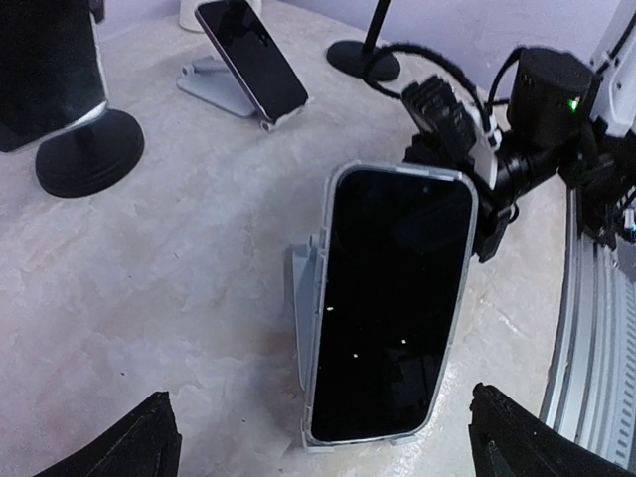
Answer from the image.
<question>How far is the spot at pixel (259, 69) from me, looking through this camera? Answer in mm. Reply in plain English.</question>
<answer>Looks like 317 mm.</answer>
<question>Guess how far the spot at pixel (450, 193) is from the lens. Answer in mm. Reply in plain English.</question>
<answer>Close to 155 mm.</answer>
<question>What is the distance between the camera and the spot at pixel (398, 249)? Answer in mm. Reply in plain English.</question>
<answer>It's about 155 mm away.</answer>
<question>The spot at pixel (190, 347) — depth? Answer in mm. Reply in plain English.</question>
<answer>Close to 202 mm.</answer>
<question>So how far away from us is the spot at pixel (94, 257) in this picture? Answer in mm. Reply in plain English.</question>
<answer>Around 222 mm.</answer>
